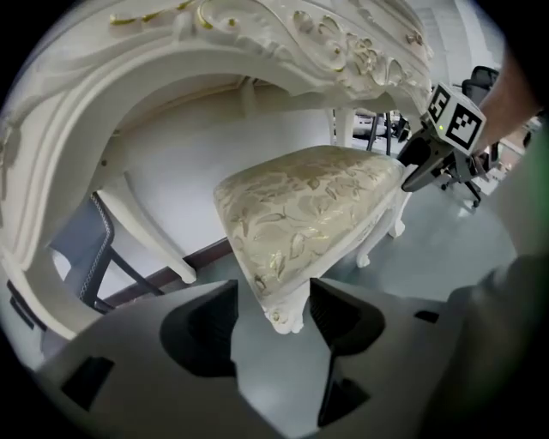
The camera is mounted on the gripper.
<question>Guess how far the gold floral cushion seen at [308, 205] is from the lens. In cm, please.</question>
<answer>Roughly 12.2 cm from the viewpoint.</answer>
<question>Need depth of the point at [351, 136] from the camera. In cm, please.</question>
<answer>It's 49.5 cm away.</answer>
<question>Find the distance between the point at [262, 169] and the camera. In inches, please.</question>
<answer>Roughly 9.1 in.</answer>
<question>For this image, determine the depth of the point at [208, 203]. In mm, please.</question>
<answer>The depth is 475 mm.</answer>
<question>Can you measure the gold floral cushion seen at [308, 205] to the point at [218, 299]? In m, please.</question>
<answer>Around 0.106 m, point to point.</answer>
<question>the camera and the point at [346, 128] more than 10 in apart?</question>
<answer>Yes</answer>
